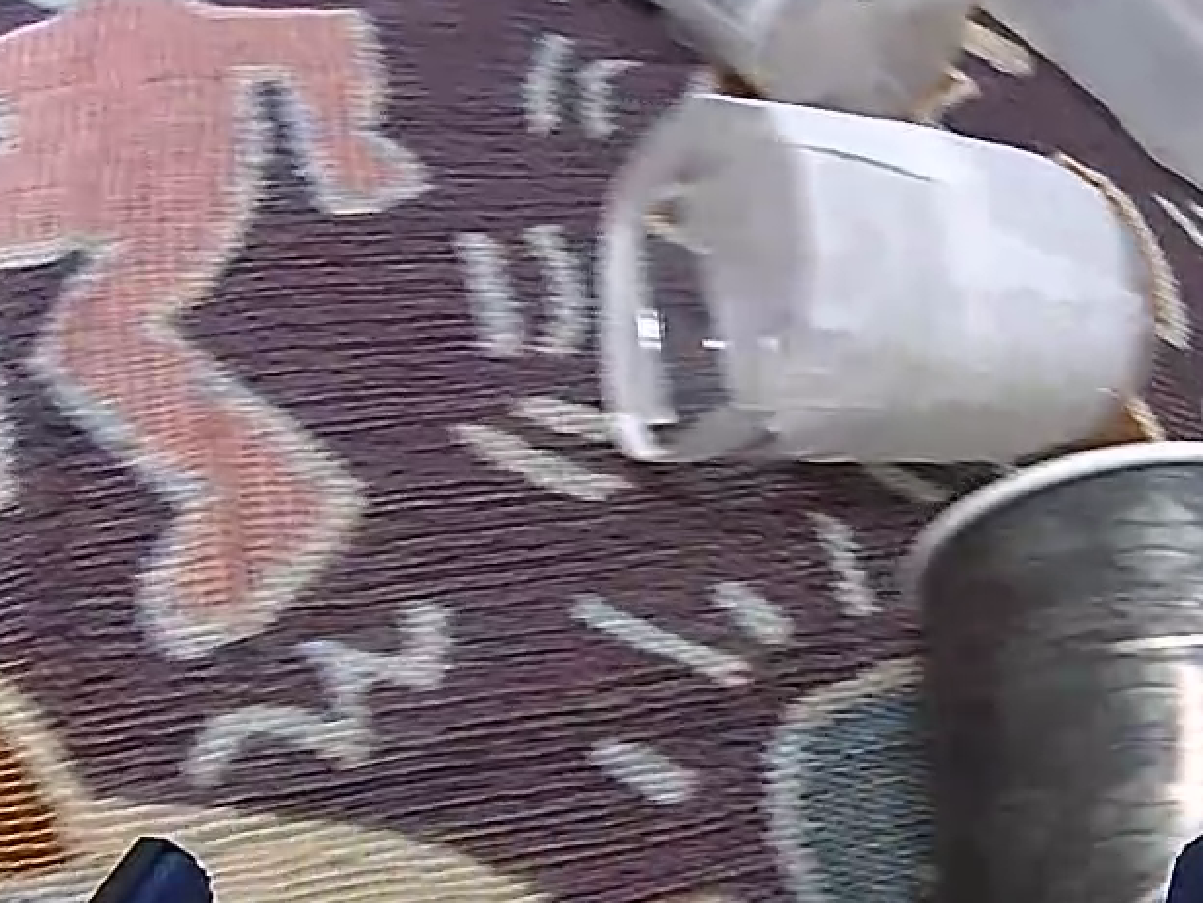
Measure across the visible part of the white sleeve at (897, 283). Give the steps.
True size ≈ 11.7 cm
Endpoints: (595, 274), (1152, 291)
Size in pixels = √((1152 - 595)² + (291 - 274)²) = 557 px
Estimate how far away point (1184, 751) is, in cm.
15.1
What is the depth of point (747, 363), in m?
0.211
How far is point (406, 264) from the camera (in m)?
0.260
